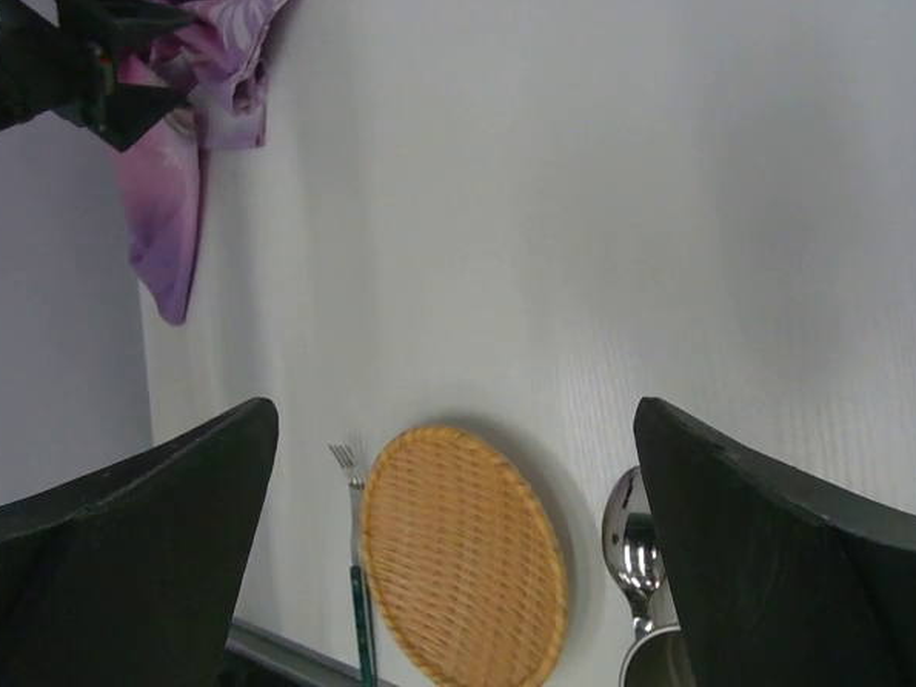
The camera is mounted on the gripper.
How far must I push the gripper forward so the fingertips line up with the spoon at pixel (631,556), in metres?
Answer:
It's 0.028 metres.
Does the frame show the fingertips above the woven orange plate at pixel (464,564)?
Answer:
Yes.
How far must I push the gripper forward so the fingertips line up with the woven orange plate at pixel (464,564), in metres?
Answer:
It's 0.054 metres.
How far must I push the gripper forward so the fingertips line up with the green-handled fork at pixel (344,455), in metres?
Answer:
It's 0.152 metres.
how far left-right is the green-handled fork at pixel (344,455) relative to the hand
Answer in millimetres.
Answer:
98 millimetres left, approximately.
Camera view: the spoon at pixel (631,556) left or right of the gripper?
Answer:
My answer: right.
